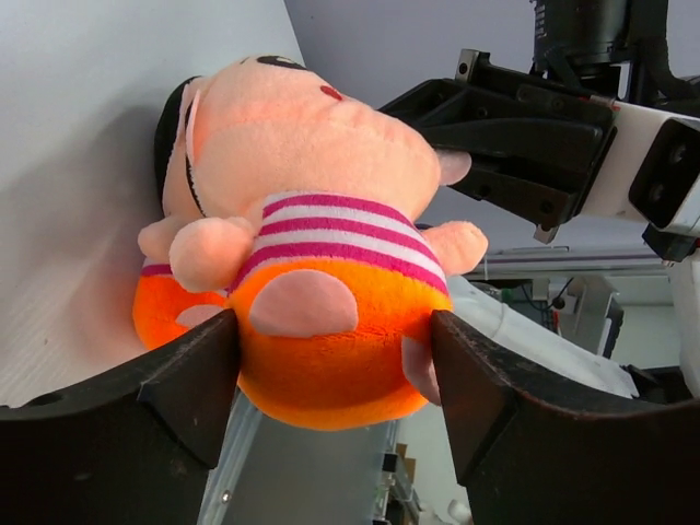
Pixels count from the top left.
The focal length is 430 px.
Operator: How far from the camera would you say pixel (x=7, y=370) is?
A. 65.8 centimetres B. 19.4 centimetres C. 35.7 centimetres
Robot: B
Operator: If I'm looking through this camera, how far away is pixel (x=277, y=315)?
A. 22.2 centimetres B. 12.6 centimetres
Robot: B
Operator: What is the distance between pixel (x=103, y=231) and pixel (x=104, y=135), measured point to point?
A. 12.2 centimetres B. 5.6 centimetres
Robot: B
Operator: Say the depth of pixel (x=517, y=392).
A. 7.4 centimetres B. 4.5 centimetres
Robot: A
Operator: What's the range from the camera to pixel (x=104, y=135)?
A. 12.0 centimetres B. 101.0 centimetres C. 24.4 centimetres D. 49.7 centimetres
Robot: C
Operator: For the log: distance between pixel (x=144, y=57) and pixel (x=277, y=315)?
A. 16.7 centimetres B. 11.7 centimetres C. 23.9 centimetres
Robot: C
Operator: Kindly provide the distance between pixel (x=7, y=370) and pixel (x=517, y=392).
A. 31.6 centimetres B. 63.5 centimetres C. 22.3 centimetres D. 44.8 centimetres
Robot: C
